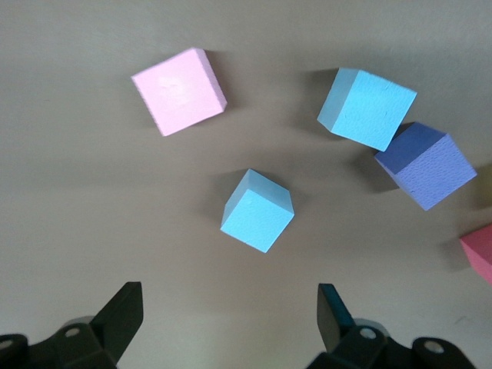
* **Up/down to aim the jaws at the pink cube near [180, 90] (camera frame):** up
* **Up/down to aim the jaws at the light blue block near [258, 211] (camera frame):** up
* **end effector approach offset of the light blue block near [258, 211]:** 160 millimetres
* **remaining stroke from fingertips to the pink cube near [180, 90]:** 120 millimetres
